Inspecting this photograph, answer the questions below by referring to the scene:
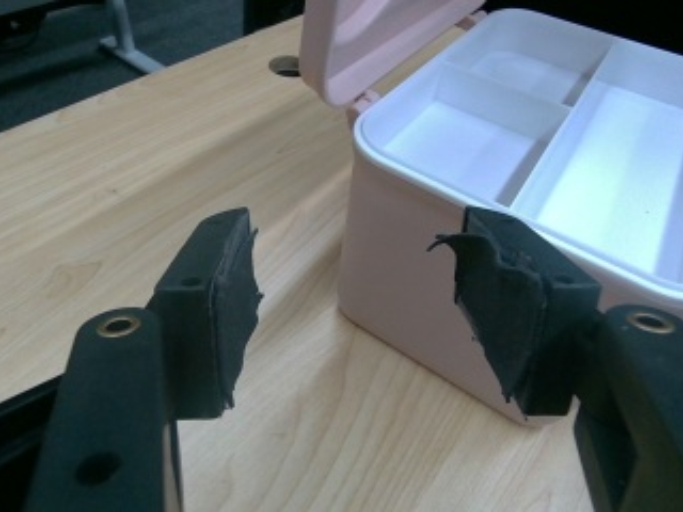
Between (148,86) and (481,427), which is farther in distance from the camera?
(148,86)

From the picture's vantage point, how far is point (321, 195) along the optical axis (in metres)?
0.371

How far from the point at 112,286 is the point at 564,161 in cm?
28.0

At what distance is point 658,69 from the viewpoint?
0.295 meters

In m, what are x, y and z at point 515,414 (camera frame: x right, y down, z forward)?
(0.097, 0.089, 0.260)

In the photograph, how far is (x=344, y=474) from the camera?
23.4 centimetres

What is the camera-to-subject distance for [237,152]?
1.303 feet

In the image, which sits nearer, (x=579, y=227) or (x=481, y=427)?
(x=579, y=227)

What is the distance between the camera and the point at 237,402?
0.829 feet

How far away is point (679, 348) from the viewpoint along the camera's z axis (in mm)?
66

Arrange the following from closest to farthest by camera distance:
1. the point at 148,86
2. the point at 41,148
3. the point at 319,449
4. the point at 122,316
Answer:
1. the point at 122,316
2. the point at 319,449
3. the point at 41,148
4. the point at 148,86

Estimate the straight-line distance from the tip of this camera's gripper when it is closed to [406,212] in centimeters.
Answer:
10.4

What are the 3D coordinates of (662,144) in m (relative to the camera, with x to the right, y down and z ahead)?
(0.187, -0.065, 0.274)

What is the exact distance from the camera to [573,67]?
316 millimetres

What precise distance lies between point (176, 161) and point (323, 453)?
263 millimetres

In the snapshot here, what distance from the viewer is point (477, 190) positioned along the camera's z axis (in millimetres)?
223

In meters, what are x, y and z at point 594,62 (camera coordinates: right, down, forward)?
(0.167, -0.128, 0.309)

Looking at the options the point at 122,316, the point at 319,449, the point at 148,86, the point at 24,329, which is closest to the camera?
the point at 122,316

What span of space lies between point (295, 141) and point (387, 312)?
214 millimetres

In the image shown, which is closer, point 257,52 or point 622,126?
point 622,126

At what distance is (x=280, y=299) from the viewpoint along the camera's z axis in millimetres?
300

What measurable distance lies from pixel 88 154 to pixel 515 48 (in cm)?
33.9

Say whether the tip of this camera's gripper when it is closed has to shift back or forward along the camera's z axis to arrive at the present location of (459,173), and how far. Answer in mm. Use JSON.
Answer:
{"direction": "forward", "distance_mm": 122}

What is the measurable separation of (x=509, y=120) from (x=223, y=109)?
278mm

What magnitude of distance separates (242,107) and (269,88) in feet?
0.152

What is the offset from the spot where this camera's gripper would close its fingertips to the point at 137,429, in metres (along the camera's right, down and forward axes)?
(-0.025, 0.025, -0.055)

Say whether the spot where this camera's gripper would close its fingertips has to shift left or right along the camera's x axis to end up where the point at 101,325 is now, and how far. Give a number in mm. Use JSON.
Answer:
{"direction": "left", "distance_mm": 38}
